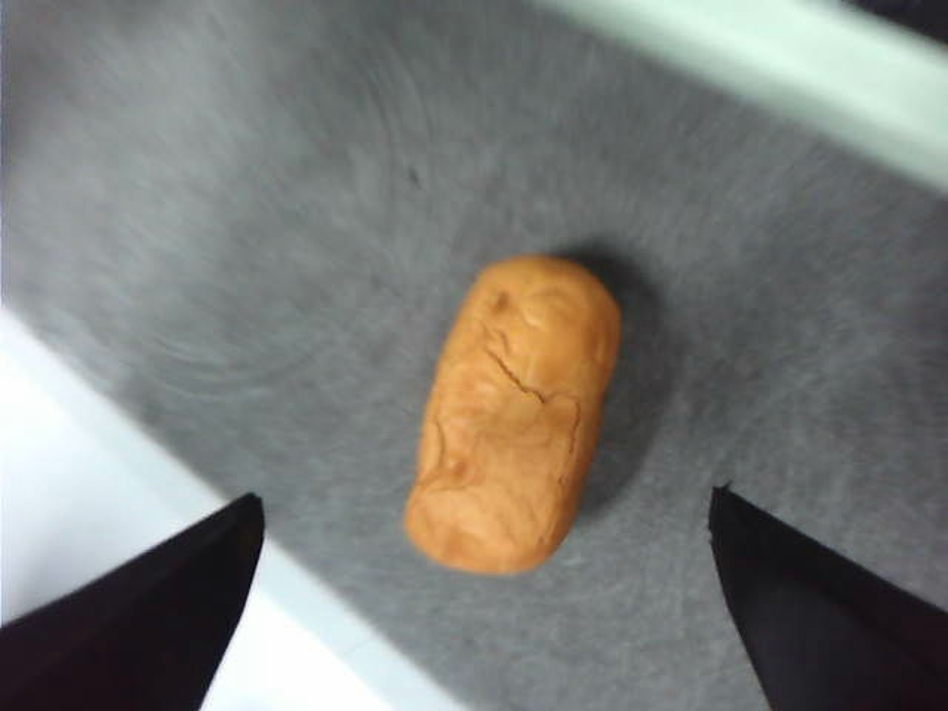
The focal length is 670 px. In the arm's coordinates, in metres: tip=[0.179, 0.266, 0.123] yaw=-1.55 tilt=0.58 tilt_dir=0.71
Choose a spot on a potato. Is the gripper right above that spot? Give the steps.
Potato: pixel (514, 414)
Spot straight below the gripper: (564, 482)
Gap right in the picture ≈ -0.012 m
Gap up in the picture ≈ 0.017 m
Picture right, in the arm's axes = (cos(yaw), sin(yaw)) = (cos(-1.55), sin(-1.55)) = (0.021, -1.000)
Picture up, in the arm's axes = (-sin(yaw), cos(yaw)) = (1.000, 0.021)
Move = gap right · picture right + gap up · picture up = -0.012 · (0.021, -1.000) + 0.017 · (1.000, 0.021) = (0.017, 0.012) m
Target = tip + move = (0.179, 0.266) + (0.017, 0.012) = (0.196, 0.278) m
Distance to move = √(0.017² + 0.012²) = 0.021 m
Lined up (within 0.02 m)? 0.021 ≥ 0.02, so no
